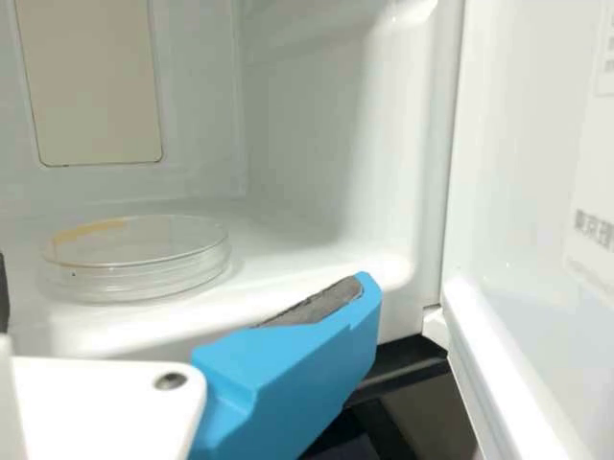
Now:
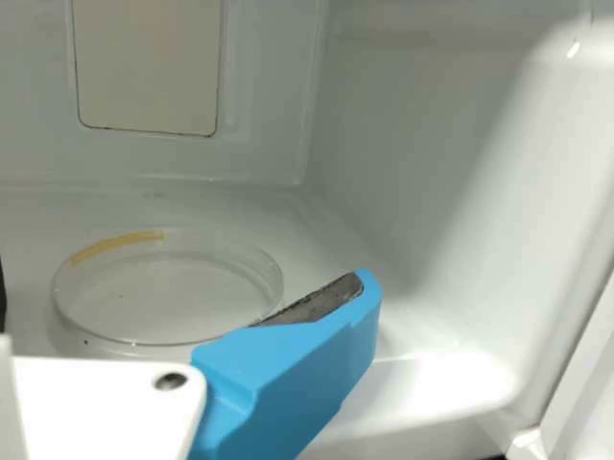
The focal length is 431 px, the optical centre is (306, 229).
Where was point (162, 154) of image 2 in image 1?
[119, 182]
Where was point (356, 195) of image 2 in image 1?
[287, 182]
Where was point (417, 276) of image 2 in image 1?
[338, 223]
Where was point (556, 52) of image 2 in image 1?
[381, 28]
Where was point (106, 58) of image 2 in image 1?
[59, 107]
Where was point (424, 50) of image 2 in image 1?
[309, 53]
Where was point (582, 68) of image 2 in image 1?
[396, 32]
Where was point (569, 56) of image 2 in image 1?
[389, 28]
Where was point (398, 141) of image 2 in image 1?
[306, 126]
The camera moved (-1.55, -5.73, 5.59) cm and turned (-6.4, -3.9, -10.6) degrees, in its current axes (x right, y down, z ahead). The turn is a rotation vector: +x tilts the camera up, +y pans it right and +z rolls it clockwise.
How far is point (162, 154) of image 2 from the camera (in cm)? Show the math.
In image 1: (119, 182)
Lens distortion: small
With the camera's turn undone = (119, 182) rotated by (6.4, 3.9, 10.6) degrees = (165, 103)
Shift in y = 103 - 154 = -51 px
Pixels from centre = 103 - 229 = -126 px
Depth = (focal length × move down - pixels from centre × move ahead) / shift = (431 × (-5.73) - (-126) × 5.59) / (-51) = (-2469.63 - (-704.34)) / (-51) = -1765.29 / (-51) = 34.6 cm
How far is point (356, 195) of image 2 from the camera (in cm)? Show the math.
In image 1: (287, 182)
Lens distortion: small
With the camera's turn undone = (287, 182) rotated by (6.4, 3.9, 10.6) degrees = (330, 133)
Shift in y = 133 - 195 = -62 px
Pixels from centre = 133 - 229 = -96 px
Depth = (focal length × move down - pixels from centre × move ahead) / shift = (431 × (-5.73) - (-96) × 5.59) / (-62) = (-2469.63 - (-536.64)) / (-62) = -1932.99 / (-62) = 31.2 cm
